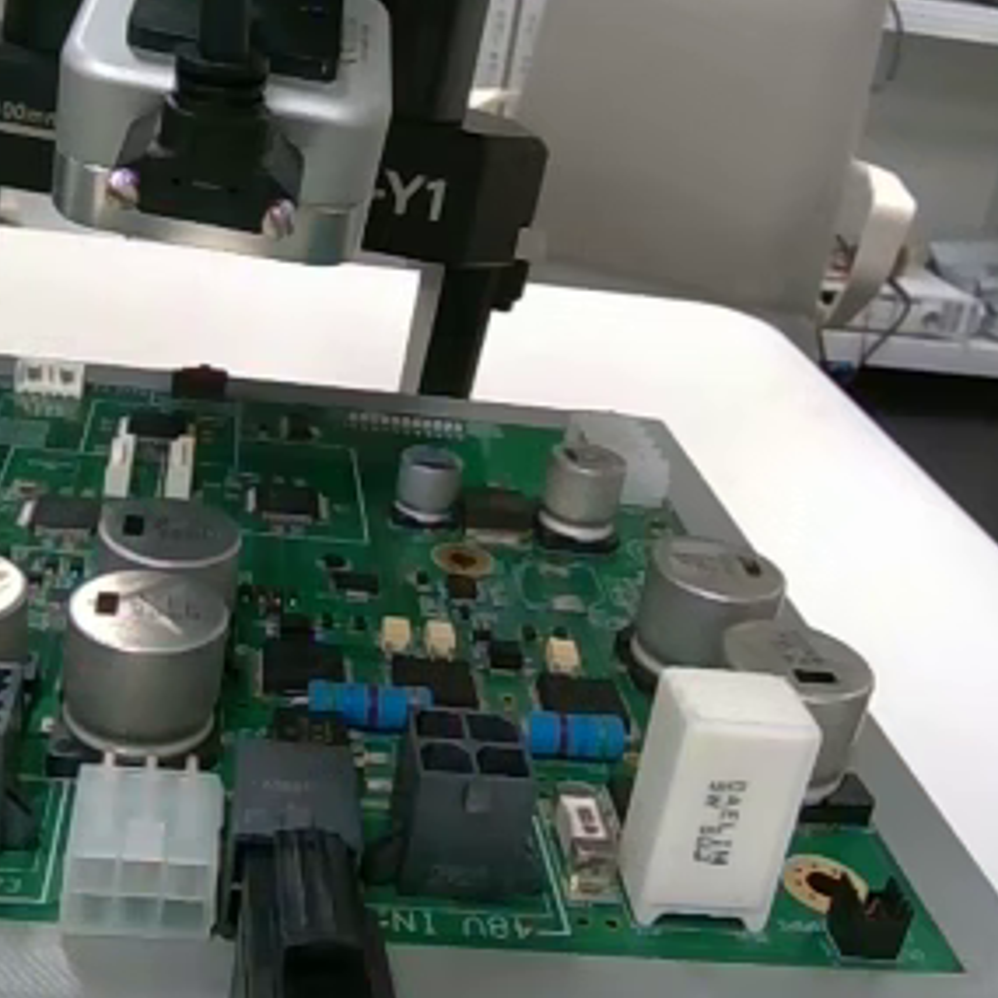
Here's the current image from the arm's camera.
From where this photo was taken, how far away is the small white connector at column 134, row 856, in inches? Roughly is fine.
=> 5 inches
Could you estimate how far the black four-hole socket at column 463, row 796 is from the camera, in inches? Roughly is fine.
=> 5 inches
